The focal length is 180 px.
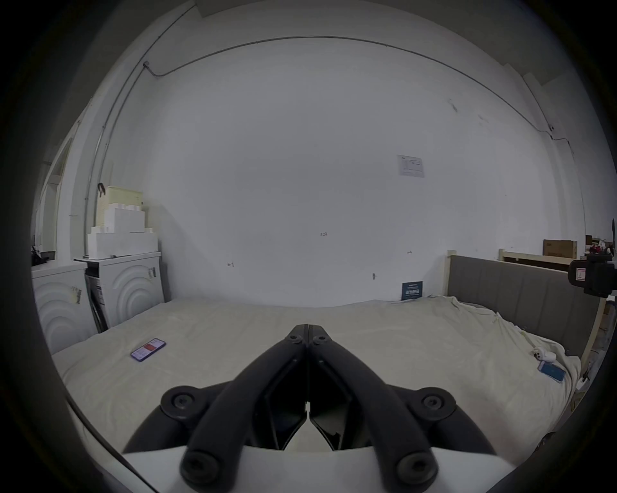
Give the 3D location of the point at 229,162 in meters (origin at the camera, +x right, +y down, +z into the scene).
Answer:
(-0.580, -0.615, 1.153)

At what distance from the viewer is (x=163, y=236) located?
1.199 metres

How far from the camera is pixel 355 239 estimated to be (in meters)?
1.168

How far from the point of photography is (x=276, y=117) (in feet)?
3.689

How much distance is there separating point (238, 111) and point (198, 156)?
482 millimetres

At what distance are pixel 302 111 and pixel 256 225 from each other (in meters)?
0.924

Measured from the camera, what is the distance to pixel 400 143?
3.685ft

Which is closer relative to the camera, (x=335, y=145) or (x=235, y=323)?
(x=235, y=323)

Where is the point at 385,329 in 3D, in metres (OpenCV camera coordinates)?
(0.357, 0.385, 0.749)

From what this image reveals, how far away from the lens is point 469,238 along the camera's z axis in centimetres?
114.4

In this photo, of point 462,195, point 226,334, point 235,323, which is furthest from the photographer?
point 462,195

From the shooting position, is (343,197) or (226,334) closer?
(226,334)

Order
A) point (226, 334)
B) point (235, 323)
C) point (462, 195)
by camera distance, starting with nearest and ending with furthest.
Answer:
point (226, 334) → point (235, 323) → point (462, 195)

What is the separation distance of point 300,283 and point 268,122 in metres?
1.195

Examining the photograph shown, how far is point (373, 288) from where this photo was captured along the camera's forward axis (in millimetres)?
1179

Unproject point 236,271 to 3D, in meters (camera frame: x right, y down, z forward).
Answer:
(-0.500, 0.172, 1.194)

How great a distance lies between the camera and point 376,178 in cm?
114.4

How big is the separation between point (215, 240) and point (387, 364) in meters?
1.241

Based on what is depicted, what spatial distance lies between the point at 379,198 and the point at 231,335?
1.182 m

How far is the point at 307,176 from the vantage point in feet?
3.776

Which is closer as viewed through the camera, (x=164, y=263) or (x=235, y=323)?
(x=235, y=323)

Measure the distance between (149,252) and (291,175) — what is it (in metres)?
1.200

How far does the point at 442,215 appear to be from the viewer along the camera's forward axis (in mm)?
1145
